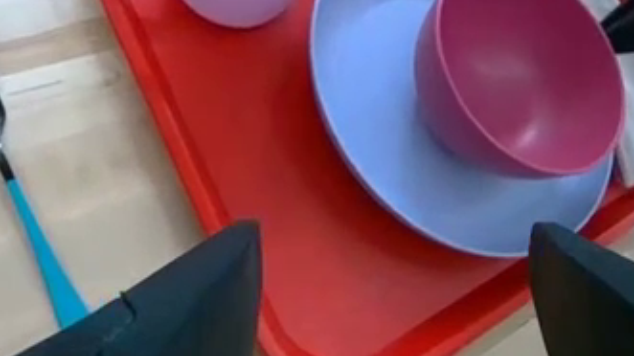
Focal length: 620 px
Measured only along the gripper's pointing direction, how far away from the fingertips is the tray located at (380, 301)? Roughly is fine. 0.23 m
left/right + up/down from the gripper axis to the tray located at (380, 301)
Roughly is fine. right by 0.01 m and down by 0.17 m
